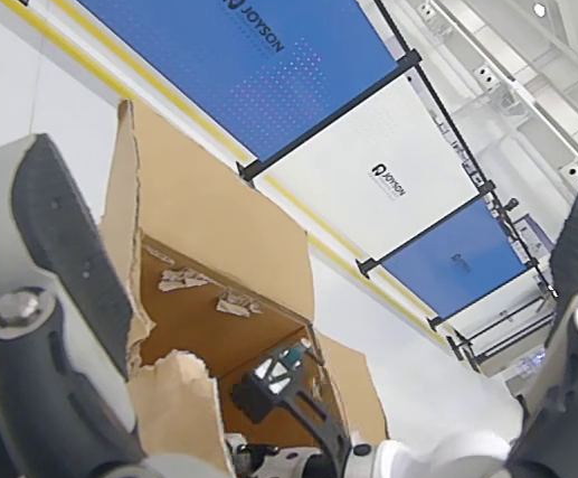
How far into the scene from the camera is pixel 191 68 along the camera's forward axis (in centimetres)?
242.5

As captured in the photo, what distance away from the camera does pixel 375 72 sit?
2684mm

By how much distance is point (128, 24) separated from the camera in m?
2.189

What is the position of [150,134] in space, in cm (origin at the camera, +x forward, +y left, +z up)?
(48.9, 12.7, 9.5)

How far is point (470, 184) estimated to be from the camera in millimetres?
3574

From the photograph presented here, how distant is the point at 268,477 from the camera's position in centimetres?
47.8

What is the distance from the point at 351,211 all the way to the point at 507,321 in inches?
116.94

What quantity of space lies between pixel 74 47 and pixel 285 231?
182.8 cm

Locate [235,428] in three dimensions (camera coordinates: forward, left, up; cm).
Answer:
(64.6, 5.9, -21.1)

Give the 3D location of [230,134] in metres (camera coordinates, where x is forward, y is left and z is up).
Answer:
(2.791, 0.302, 0.547)

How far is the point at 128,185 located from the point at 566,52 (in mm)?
10386

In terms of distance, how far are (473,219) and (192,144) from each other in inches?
145.06

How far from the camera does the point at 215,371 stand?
0.668 meters

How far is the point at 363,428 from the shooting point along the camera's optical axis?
621mm

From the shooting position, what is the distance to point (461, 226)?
3953 mm

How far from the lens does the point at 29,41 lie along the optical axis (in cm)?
186.1
